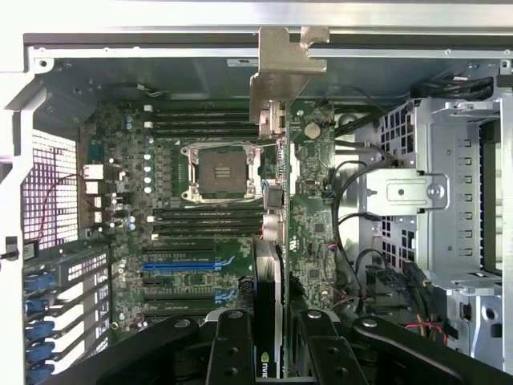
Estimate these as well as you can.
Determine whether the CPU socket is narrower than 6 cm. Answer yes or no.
no
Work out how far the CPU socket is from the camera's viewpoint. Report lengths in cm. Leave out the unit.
39.6
